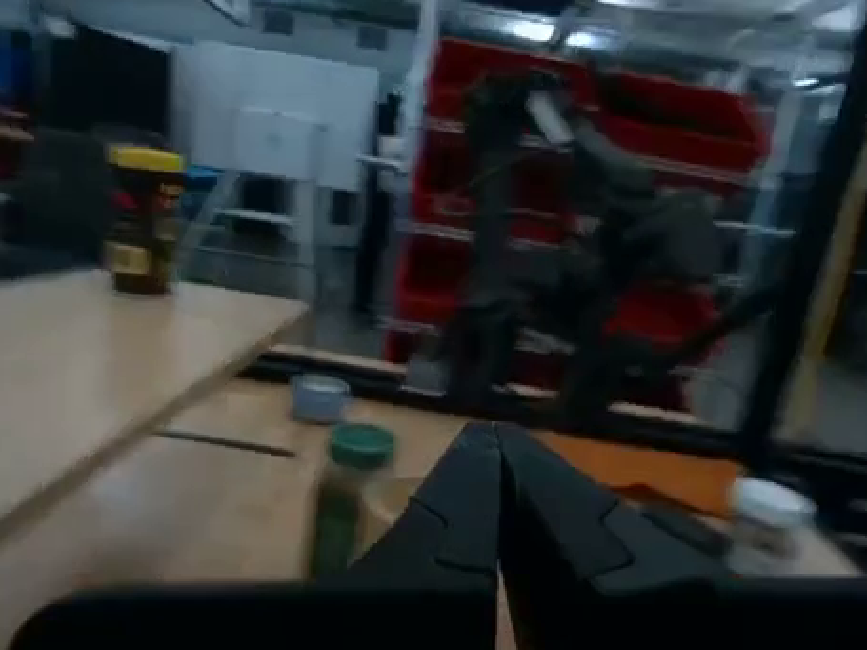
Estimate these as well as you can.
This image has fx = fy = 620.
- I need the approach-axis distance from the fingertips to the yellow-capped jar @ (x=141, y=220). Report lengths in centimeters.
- roughly 37.4 cm
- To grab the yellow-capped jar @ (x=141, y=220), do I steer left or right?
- left
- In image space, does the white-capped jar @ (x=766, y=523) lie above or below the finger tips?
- below
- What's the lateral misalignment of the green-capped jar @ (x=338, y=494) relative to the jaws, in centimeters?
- left: 7.5 cm
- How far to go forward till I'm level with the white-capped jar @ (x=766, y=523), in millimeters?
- roughly 233 mm
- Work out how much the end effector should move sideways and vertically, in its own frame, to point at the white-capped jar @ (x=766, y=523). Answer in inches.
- right: 7.7 in, down: 7.3 in
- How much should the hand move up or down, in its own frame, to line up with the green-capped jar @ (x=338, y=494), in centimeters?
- down: 16.0 cm
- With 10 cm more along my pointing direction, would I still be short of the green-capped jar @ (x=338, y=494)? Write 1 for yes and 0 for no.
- 1
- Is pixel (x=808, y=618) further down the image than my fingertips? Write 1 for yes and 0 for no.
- 1
